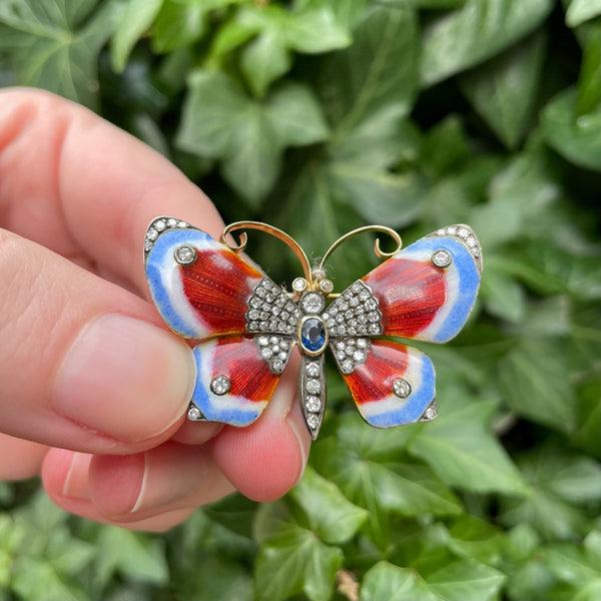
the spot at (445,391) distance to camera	14.2 centimetres
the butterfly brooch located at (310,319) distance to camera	10.6 centimetres
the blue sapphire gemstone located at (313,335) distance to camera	10.6 centimetres
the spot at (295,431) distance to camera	11.6 centimetres
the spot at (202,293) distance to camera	10.5 centimetres
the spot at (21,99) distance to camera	13.8 centimetres
